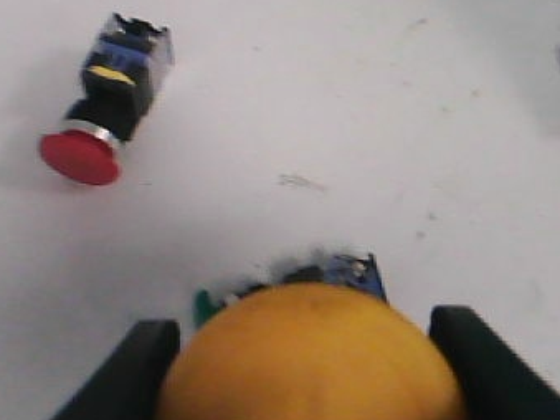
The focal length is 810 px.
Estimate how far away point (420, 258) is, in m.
0.370
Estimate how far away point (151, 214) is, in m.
0.372
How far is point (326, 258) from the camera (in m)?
0.367
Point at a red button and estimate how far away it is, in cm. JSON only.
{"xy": [76, 154], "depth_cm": 35.0}
